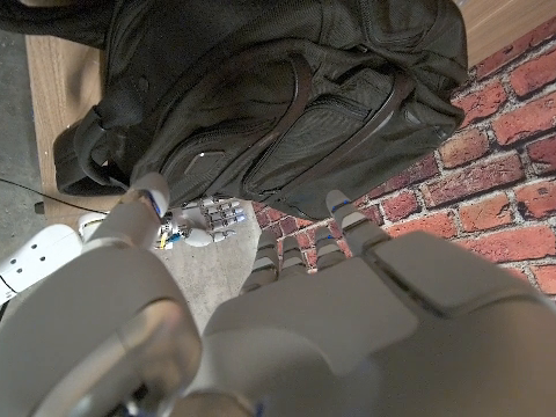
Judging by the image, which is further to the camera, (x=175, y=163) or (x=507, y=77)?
(x=507, y=77)

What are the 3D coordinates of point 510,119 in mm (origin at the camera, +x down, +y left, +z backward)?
(-161, -458, -569)

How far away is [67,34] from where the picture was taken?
7.00 inches

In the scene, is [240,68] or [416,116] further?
[416,116]

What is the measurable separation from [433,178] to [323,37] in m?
0.56

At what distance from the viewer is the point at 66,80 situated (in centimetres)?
27.3

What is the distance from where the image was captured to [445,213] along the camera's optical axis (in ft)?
2.17

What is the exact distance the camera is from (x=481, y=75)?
596 mm

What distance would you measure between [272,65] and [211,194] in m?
0.23

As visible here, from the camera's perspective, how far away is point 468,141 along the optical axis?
0.62m

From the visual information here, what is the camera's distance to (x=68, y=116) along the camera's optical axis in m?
0.32

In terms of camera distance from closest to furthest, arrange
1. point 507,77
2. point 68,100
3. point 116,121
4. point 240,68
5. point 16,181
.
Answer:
point 240,68 < point 116,121 < point 68,100 < point 507,77 < point 16,181

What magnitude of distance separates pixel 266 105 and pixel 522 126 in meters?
0.59

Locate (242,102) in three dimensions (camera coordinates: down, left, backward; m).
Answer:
(-0.073, 0.028, -0.194)

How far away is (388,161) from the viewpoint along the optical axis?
1.430ft

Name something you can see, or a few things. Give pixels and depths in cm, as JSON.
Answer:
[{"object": "backpack", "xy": [270, 94], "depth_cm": 20.7}]

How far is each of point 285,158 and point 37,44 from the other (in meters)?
0.28

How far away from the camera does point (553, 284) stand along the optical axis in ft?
1.82
